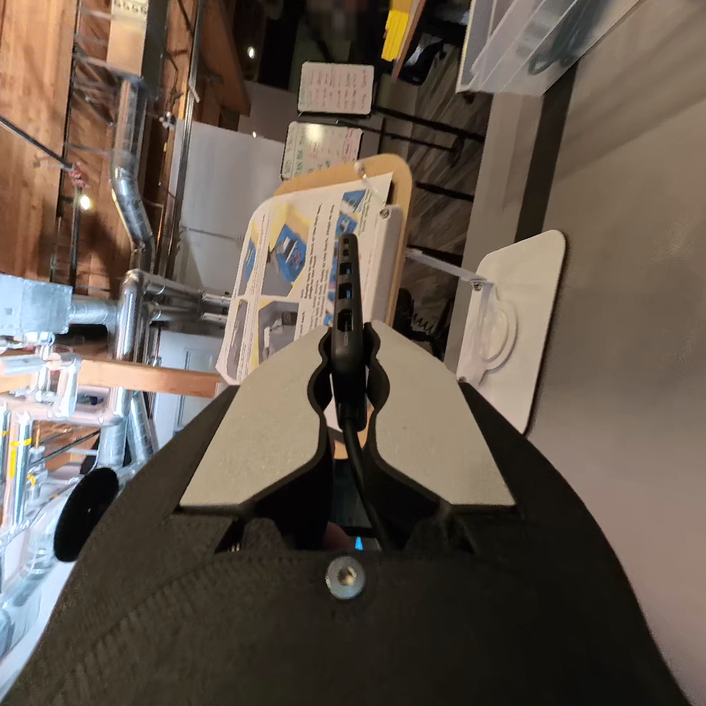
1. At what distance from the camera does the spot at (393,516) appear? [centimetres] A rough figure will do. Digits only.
7
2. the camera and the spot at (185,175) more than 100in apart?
yes
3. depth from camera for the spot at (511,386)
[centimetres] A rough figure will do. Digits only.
36
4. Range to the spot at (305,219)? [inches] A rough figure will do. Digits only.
16
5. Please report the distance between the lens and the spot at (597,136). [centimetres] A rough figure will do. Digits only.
30
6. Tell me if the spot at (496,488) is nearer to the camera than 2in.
no
